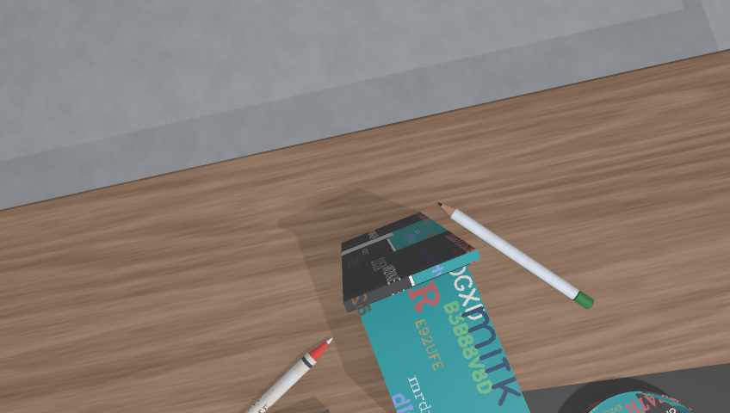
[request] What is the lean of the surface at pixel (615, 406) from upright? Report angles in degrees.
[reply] 90 deg
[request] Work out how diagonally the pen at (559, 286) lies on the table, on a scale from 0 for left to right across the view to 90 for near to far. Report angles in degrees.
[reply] 35 deg
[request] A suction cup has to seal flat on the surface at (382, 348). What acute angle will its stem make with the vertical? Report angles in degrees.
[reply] 0 deg
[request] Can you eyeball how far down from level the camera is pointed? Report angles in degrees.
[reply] 78 deg
